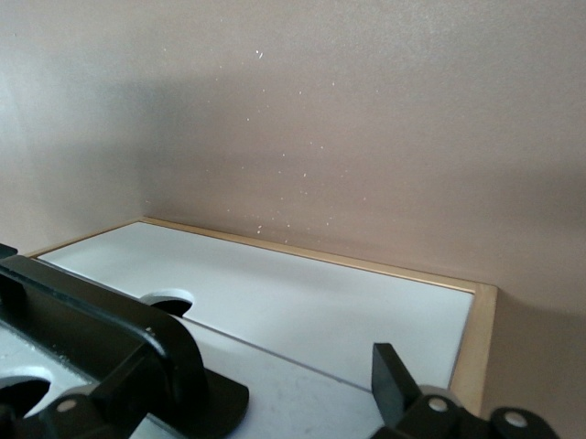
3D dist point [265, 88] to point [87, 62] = 0.222 m
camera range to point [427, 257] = 0.225 m
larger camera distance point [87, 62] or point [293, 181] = point [87, 62]
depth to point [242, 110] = 0.268 m
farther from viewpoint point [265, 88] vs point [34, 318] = point [265, 88]
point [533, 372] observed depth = 0.211 m
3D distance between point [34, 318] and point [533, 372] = 0.283 m
